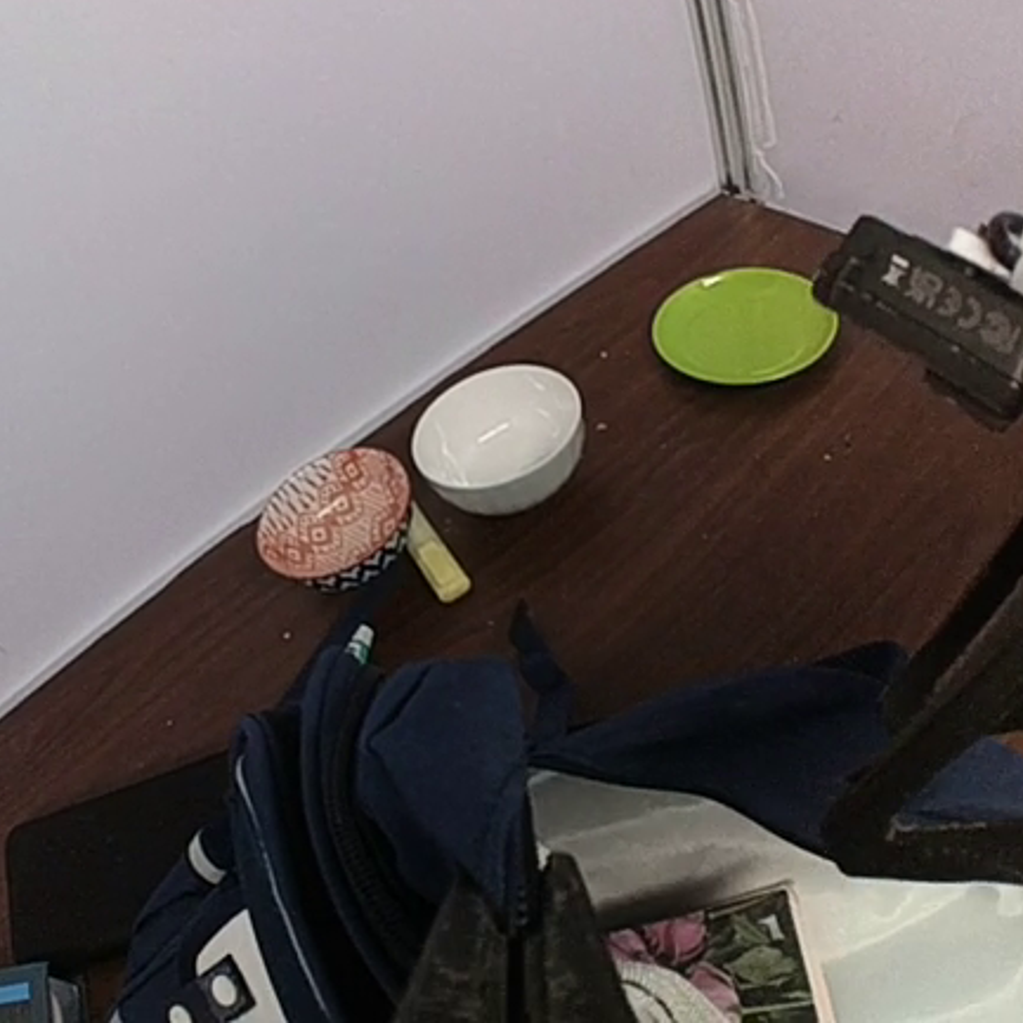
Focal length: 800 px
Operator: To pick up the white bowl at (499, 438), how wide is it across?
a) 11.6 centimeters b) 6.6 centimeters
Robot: a
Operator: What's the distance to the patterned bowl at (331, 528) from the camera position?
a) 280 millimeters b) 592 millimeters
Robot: b
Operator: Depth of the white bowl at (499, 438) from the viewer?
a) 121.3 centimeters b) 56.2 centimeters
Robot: b
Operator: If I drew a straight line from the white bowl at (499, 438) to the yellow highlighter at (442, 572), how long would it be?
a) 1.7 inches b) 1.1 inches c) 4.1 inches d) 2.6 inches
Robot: c
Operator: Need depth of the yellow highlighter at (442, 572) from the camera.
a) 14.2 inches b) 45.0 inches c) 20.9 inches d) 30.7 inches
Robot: c
